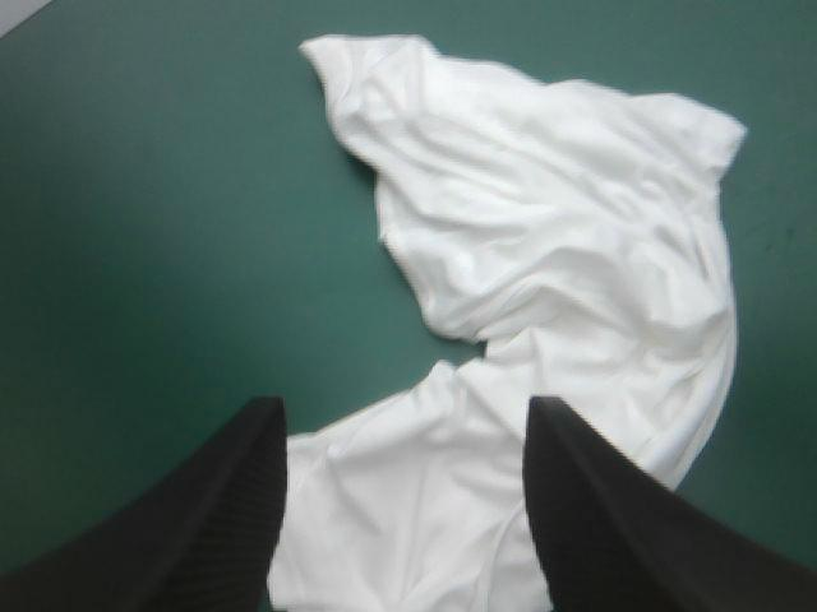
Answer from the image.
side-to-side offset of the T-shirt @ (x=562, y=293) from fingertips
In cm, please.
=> 10.4 centimetres right
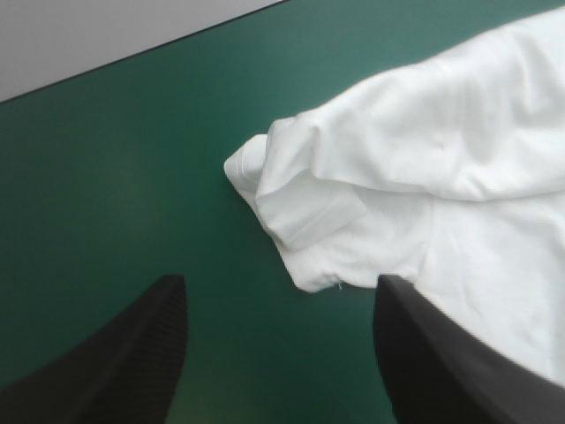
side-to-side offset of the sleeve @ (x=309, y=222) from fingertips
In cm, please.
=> 1.7 centimetres right
